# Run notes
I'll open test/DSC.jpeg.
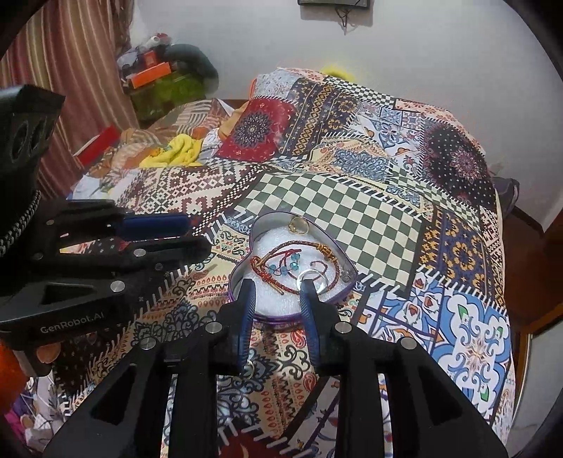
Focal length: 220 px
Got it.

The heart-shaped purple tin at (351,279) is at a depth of 16.0 cm.
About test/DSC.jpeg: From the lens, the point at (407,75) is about 80.1 cm away.
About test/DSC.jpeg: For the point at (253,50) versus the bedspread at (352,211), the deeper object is the point at (253,50).
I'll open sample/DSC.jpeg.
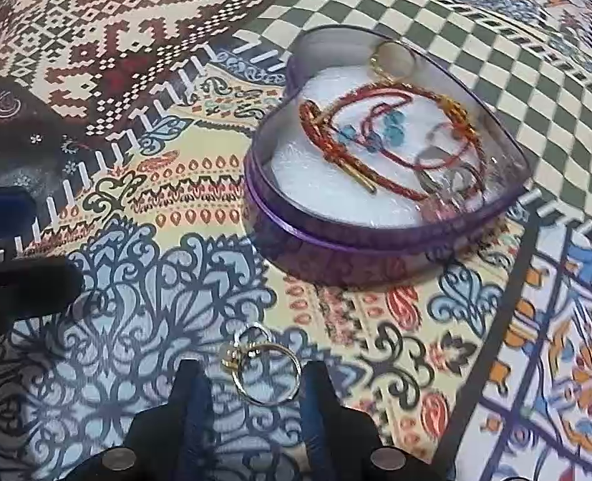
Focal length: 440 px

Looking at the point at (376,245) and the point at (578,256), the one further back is the point at (578,256).
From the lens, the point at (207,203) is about 15.2 cm away.
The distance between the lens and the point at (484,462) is 11.5 cm.
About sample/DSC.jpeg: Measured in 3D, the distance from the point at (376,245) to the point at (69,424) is 10.2 cm.
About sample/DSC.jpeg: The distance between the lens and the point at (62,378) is 11.2 cm.
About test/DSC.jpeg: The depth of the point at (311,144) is 47.2 cm.
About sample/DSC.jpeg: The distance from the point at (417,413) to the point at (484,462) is 2.8 cm.
